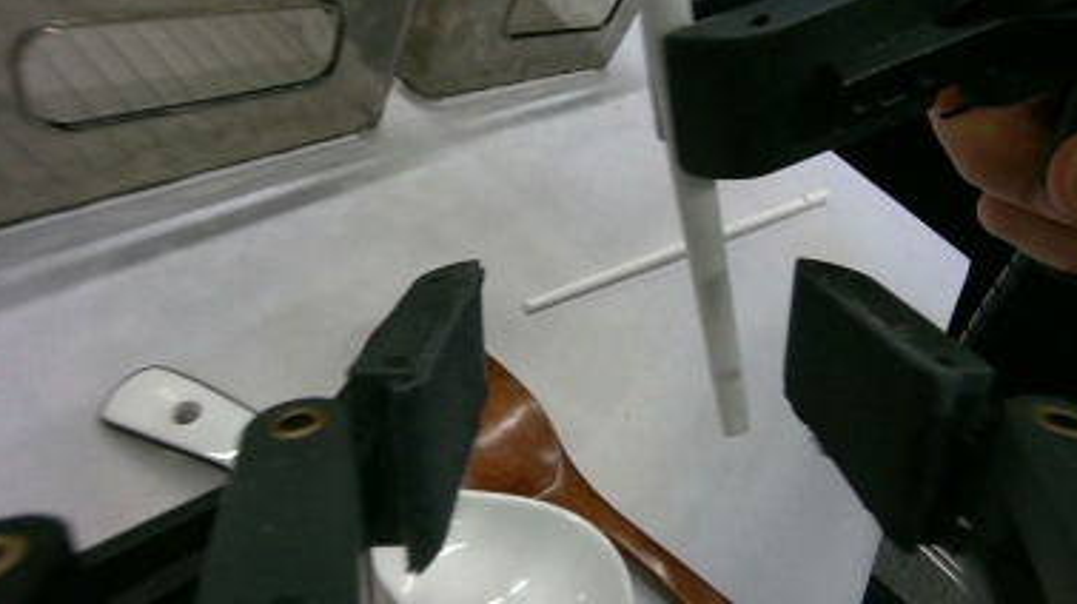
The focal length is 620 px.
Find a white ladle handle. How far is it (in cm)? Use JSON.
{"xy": [160, 405], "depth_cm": 14.4}
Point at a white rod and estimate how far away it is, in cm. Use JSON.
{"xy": [810, 200], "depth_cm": 37.9}
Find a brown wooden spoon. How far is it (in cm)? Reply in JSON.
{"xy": [522, 465], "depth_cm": 17.1}
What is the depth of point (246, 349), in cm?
17.2
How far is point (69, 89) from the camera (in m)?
0.147
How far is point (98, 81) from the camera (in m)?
0.151
